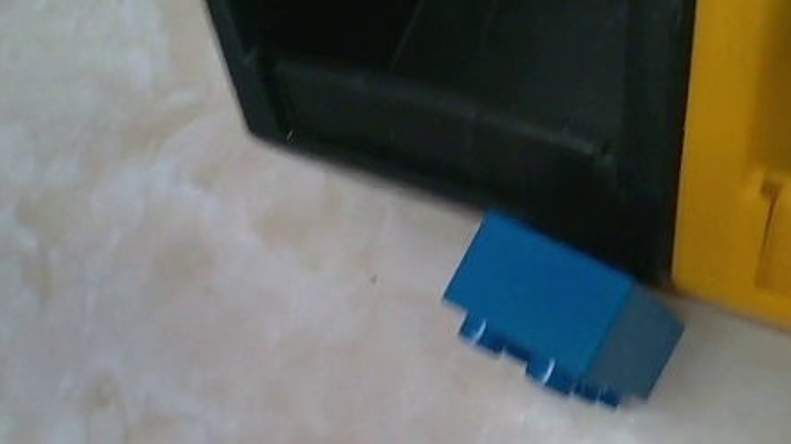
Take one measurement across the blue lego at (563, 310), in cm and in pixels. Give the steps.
Actual span ≈ 2.3 cm
Edge pixels: (530, 373), (592, 259)
Span in pixels = √((592 - 530)² + (373 - 259)²) = 130 px
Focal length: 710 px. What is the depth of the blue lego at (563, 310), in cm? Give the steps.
Depth = focal length · actual span / span in pixels = 710 · 2.3 / 130 = 12.6 cm
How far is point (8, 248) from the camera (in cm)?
27.8
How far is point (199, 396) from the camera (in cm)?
21.6
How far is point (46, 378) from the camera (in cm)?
24.9
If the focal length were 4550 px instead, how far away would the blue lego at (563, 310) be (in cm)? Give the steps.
Depth = focal length · actual span / span in pixels = 4550 · 2.3 / 130 = 80.5 cm
